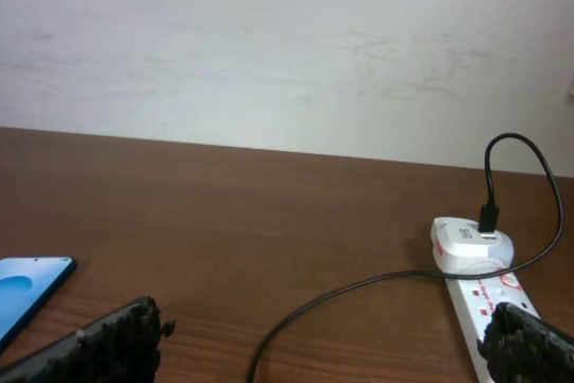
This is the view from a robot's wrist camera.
Euclidean distance to the white adapter at 469,253 from fingertips ... 26.2 cm
Euclidean distance to the phone at 27,278 from fingertips ... 36.2 cm
